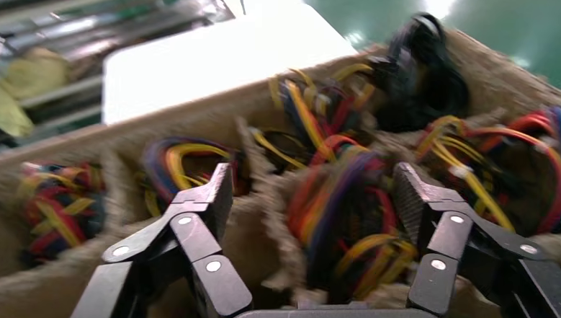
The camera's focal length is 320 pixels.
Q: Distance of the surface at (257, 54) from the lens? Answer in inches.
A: 28.3 inches
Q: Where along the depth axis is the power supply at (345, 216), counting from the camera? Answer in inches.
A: 7.1 inches
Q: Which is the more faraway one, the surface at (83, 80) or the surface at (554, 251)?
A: the surface at (83, 80)
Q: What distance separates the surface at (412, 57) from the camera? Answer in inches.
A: 8.6 inches
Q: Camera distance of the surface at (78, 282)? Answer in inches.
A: 7.2 inches
